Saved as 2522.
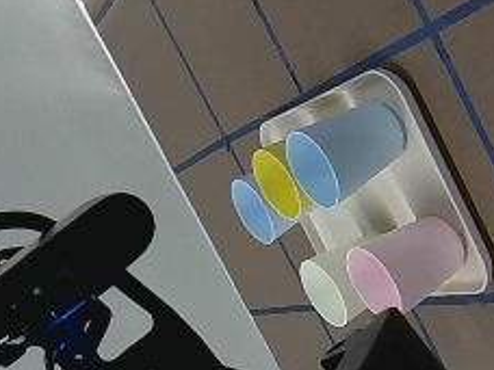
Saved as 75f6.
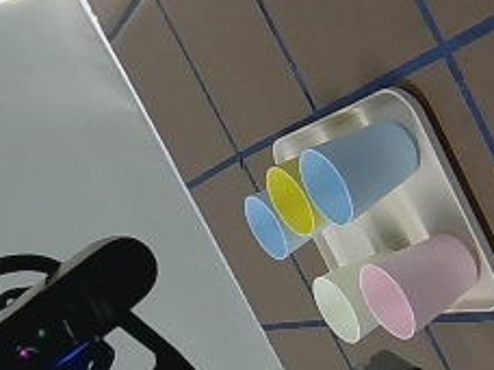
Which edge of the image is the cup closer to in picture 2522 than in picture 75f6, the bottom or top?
top

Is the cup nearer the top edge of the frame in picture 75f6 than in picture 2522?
no

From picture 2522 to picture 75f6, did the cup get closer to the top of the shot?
no

